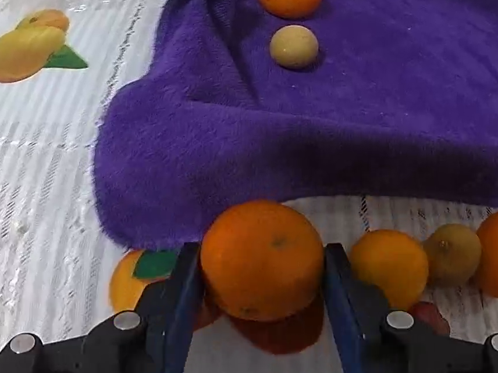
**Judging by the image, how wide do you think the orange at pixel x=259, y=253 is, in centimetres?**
Probably around 4 cm.

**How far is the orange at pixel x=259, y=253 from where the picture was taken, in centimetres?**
10 cm, roughly.

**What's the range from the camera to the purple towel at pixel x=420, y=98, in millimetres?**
I'd estimate 192 mm.

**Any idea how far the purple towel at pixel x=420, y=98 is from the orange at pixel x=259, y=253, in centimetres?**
15 cm or so.

